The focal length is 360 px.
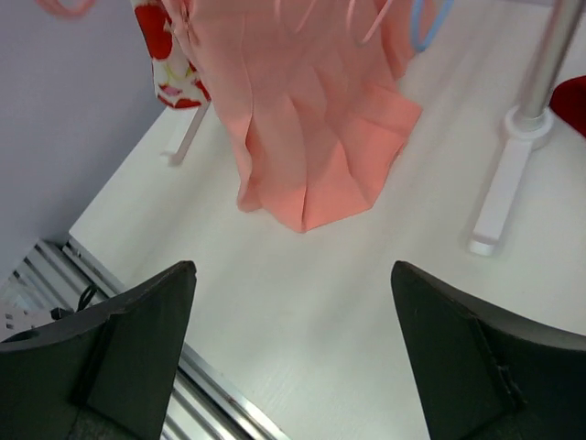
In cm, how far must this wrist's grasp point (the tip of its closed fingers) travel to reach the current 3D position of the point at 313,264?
34.1

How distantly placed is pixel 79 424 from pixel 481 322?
0.296ft

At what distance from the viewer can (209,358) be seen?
48.2 cm

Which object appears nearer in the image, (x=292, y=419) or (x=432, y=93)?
(x=292, y=419)

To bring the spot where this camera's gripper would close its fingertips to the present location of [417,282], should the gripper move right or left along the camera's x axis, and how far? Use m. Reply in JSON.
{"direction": "right", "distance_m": 0.043}

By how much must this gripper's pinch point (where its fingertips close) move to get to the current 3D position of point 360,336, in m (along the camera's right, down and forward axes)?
(0.079, 0.117, 0.285)

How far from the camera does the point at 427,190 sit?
0.478 meters

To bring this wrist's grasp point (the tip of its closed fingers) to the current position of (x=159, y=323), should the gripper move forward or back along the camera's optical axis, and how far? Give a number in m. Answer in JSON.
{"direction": "back", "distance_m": 0.037}

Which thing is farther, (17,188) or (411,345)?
(17,188)

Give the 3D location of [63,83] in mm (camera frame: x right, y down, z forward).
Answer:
(-381, -229, 579)

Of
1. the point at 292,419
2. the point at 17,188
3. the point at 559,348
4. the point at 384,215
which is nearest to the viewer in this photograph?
the point at 559,348

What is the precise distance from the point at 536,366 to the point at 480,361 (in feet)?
0.064

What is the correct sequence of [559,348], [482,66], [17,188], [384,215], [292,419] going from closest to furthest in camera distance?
1. [559,348]
2. [292,419]
3. [384,215]
4. [482,66]
5. [17,188]

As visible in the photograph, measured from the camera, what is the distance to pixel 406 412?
0.390 meters

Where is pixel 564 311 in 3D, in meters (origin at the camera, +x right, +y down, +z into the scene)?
(0.288, 0.094, 0.380)

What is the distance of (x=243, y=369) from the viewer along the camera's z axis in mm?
462

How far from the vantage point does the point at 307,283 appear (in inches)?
18.89

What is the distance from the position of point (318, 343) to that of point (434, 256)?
180 millimetres

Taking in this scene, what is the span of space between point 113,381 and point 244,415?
40.9 cm

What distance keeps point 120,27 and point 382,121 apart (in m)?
0.474

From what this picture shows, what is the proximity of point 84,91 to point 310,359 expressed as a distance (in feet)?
1.883

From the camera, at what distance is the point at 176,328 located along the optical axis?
128 millimetres

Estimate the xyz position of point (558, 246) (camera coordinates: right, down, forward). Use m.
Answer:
(0.300, 0.025, 0.406)

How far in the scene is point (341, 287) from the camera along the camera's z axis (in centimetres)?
46.3

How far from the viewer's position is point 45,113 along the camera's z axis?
57.8 cm

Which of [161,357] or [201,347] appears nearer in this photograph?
[161,357]

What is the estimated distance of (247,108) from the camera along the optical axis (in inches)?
14.15
